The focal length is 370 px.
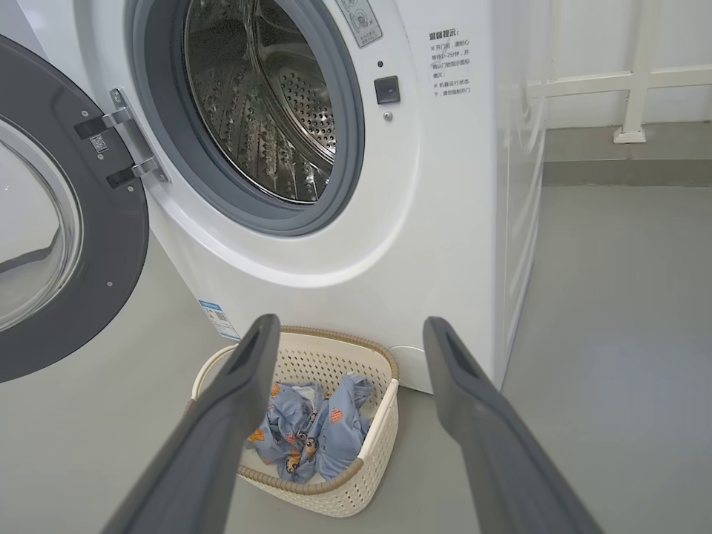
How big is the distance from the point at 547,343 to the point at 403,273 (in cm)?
33.9

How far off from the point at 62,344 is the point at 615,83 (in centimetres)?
127.0

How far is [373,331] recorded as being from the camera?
52.1 cm

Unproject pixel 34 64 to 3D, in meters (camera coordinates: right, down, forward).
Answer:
(-0.382, -0.241, 0.394)

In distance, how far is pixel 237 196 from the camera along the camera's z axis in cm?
52.6

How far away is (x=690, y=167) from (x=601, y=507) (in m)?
0.84

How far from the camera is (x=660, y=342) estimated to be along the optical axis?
56.0 cm

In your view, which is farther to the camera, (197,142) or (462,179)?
(197,142)

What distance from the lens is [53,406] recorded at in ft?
2.47

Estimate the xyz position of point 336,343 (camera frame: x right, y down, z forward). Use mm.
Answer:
(-30, 119, 561)

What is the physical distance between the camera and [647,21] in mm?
785

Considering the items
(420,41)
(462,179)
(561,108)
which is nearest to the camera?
(420,41)

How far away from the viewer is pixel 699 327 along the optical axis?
563 millimetres

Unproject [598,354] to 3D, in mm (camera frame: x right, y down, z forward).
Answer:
(376, 135, 569)

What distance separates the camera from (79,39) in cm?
41.6

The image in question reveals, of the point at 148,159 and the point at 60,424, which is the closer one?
the point at 148,159

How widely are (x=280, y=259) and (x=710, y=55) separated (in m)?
1.06

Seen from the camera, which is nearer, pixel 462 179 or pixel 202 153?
pixel 462 179

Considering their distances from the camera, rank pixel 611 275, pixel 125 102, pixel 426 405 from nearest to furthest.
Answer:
pixel 125 102, pixel 426 405, pixel 611 275

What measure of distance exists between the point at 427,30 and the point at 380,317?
0.33 m

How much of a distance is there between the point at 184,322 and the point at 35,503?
43.6cm

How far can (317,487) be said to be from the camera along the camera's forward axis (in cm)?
36.8

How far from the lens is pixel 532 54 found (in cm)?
40.5
